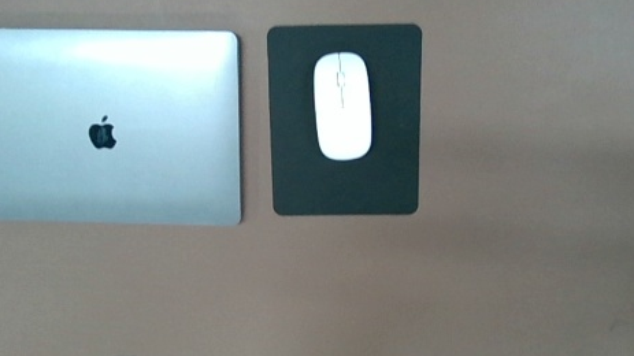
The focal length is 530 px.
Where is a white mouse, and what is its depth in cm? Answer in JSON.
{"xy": [343, 106], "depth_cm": 55.1}
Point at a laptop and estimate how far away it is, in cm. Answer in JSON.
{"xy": [93, 125], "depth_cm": 57.6}
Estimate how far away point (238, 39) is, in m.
0.563
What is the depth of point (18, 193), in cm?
59.7
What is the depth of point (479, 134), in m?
0.584
